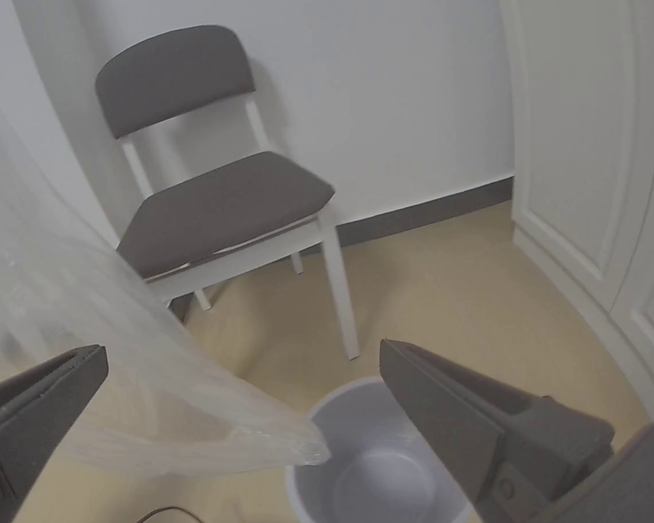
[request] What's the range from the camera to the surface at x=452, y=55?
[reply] The surface at x=452, y=55 appears at a camera distance of 74.0 centimeters.
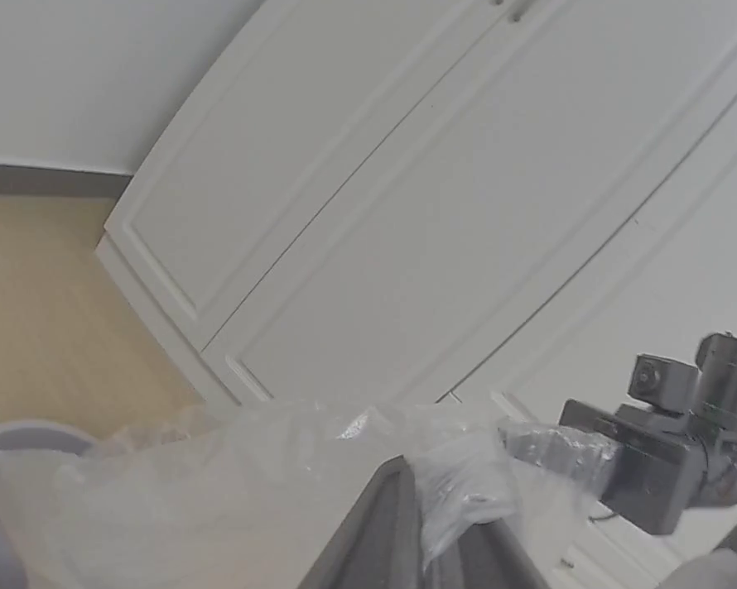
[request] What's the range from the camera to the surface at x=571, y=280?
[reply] The surface at x=571, y=280 appears at a camera distance of 66.6 centimeters.
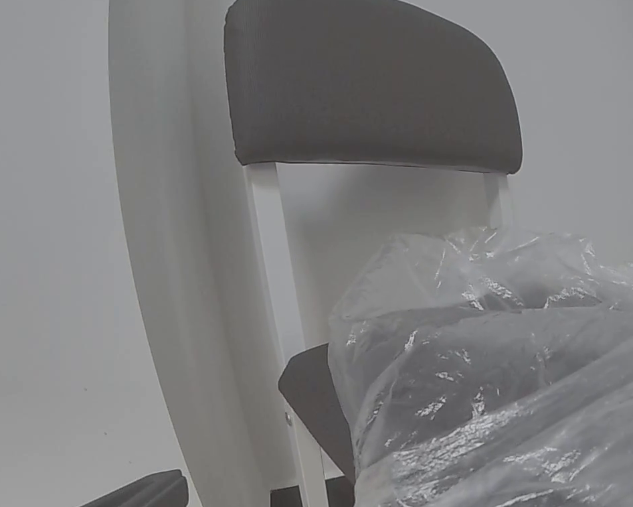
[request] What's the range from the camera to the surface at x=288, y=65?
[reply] The surface at x=288, y=65 appears at a camera distance of 29.0 centimeters.
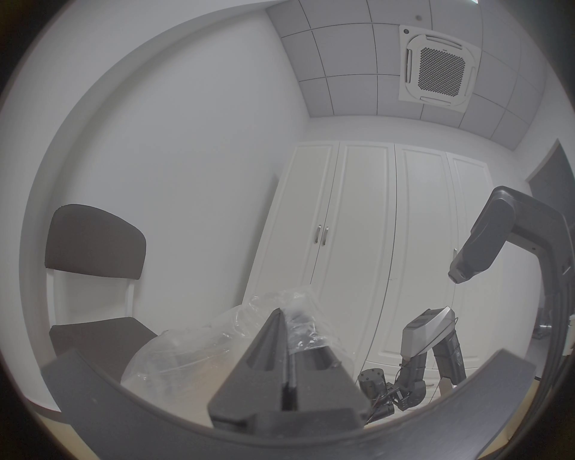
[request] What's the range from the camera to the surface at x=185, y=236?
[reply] The surface at x=185, y=236 appears at a camera distance of 74.4 centimeters.
